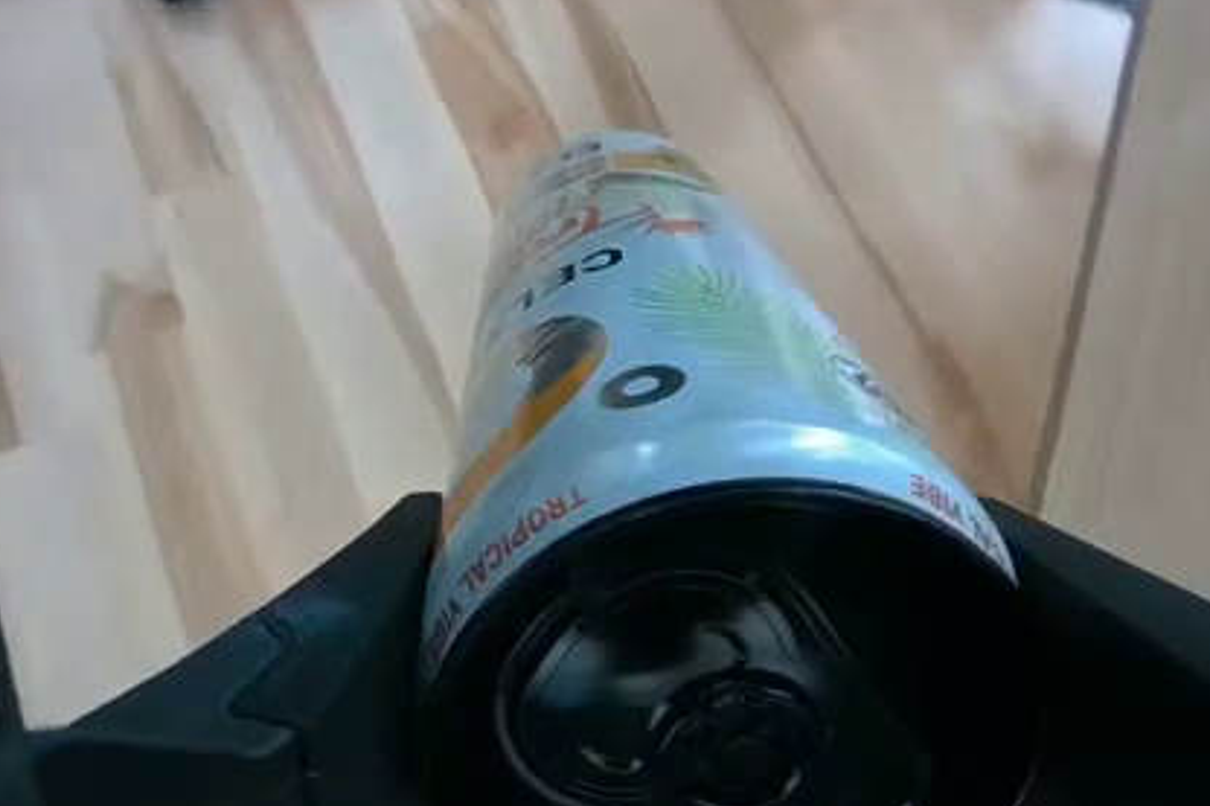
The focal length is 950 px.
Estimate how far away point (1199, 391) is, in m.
0.23
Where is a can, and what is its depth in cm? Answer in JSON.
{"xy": [696, 493], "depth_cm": 7.3}
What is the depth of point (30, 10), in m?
0.44
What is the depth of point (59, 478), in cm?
36.9
